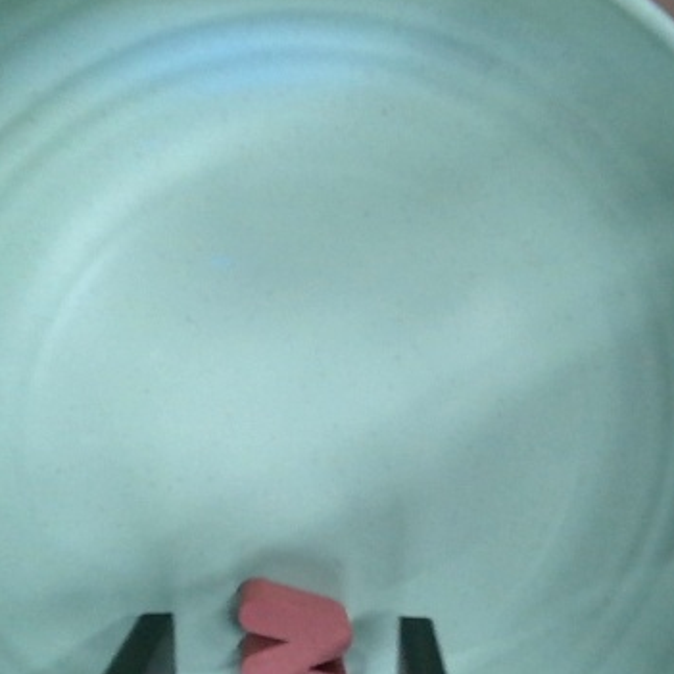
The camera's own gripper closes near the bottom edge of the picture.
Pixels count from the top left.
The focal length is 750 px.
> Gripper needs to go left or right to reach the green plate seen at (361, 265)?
Right.
